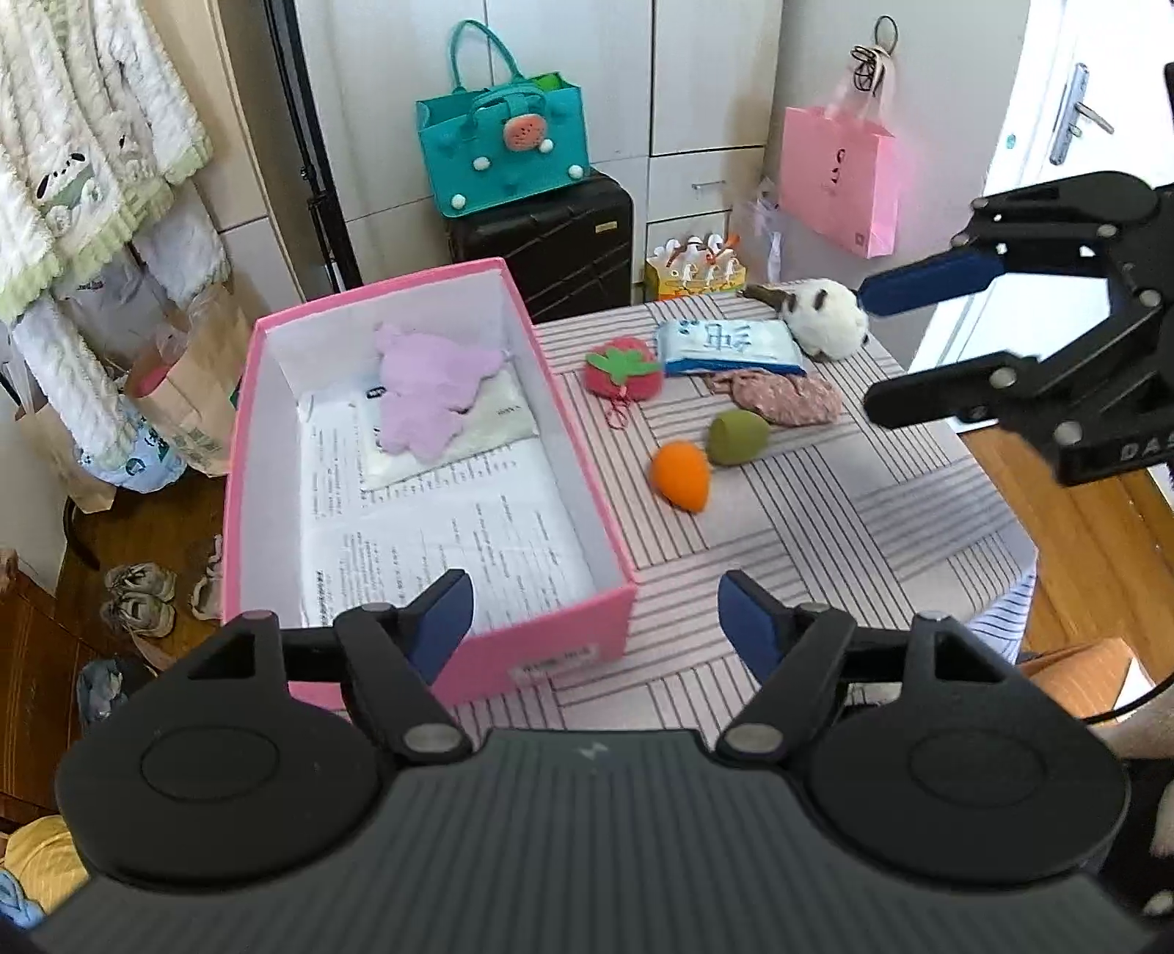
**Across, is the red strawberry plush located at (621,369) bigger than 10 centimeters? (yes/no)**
No.

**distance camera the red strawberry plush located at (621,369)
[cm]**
41.6 centimeters.

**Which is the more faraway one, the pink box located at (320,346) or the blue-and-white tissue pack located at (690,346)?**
The blue-and-white tissue pack.

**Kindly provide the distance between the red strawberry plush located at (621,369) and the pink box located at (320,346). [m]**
0.237 meters.

